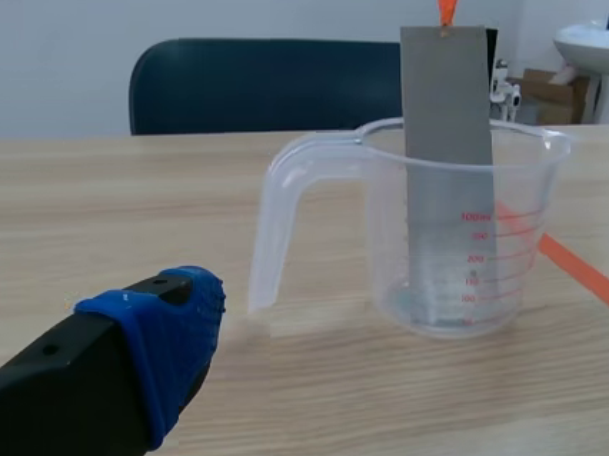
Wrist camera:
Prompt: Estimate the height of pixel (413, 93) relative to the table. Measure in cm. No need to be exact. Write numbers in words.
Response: ten centimetres

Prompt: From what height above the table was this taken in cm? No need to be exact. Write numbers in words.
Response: fifteen centimetres

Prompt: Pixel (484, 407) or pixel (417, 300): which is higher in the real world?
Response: pixel (417, 300)

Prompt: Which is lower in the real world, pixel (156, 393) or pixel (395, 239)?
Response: pixel (395, 239)

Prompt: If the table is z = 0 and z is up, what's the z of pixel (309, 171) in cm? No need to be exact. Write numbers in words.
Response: eight centimetres

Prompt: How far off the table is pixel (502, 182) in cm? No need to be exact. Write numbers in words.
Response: eight centimetres

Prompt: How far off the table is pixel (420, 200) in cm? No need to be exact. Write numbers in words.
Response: seven centimetres

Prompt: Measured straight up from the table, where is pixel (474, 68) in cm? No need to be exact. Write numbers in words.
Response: eleven centimetres

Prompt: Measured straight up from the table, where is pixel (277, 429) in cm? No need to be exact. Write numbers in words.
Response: zero centimetres

